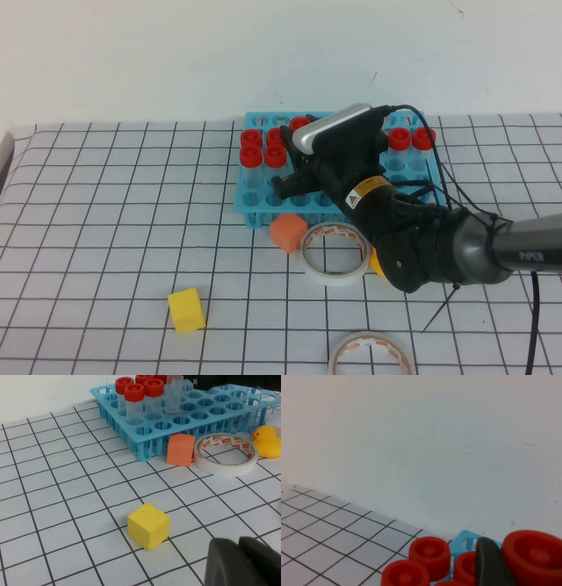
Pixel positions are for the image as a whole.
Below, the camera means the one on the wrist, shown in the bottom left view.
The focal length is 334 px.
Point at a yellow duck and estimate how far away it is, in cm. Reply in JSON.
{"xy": [266, 440], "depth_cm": 50.9}
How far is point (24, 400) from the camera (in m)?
0.645
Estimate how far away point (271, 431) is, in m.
0.507
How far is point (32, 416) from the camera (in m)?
0.669
